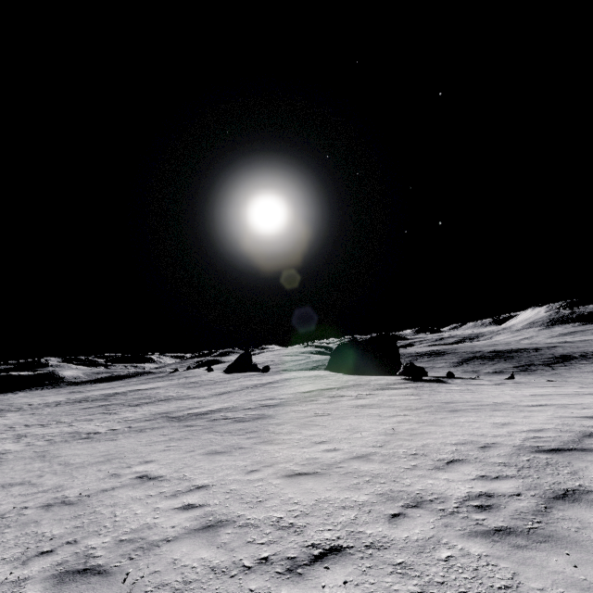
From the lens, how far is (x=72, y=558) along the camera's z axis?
4.62 m

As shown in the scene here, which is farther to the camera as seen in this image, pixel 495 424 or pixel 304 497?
pixel 495 424

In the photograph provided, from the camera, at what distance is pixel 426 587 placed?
10.5 feet

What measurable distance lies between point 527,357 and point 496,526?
89197 millimetres

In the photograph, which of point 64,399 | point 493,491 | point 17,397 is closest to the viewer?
point 493,491

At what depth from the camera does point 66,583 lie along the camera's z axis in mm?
4023

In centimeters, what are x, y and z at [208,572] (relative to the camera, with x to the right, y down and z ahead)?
(-114, 356, 383)

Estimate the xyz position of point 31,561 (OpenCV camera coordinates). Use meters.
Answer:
(-4.21, 4.21, 4.72)

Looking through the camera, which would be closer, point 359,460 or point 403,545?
point 403,545

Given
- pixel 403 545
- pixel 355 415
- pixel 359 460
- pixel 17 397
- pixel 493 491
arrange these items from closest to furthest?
pixel 403 545 → pixel 493 491 → pixel 359 460 → pixel 355 415 → pixel 17 397

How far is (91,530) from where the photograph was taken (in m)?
5.48

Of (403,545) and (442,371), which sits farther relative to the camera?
(442,371)

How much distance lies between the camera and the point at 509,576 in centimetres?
322

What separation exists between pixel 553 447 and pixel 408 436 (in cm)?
346

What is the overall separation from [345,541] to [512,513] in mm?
2539

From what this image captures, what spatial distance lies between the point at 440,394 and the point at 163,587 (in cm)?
1716

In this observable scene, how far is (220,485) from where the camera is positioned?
6902 millimetres

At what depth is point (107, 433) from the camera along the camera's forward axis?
17141 millimetres

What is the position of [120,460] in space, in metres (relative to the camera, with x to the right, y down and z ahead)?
(-6.30, 5.87, 10.64)

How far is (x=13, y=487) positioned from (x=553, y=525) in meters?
13.5

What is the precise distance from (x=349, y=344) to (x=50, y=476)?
146ft

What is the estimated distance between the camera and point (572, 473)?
5.45 metres

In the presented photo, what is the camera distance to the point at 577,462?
19.4 ft
